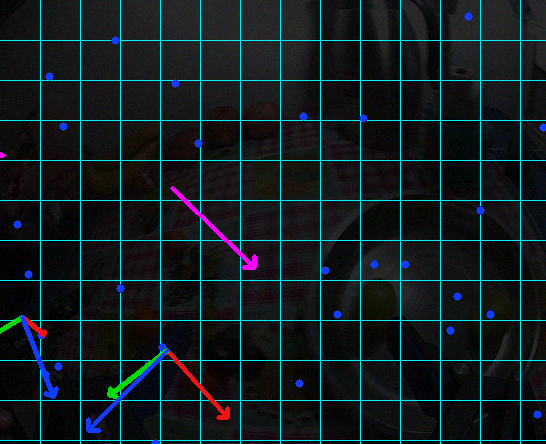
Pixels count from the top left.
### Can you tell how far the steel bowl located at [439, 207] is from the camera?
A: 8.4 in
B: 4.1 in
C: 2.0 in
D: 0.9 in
A

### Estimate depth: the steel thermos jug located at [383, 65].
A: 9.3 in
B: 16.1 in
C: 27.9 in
A

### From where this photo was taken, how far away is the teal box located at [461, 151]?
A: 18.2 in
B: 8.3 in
B

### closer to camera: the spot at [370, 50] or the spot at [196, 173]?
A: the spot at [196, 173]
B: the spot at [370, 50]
B

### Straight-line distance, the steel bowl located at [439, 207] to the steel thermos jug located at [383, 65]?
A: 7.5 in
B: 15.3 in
A

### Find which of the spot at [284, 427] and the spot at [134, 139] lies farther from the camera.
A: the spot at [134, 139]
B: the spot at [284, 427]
A

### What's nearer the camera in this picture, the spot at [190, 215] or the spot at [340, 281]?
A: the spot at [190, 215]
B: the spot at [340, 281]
B

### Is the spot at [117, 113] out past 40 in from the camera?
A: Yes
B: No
B

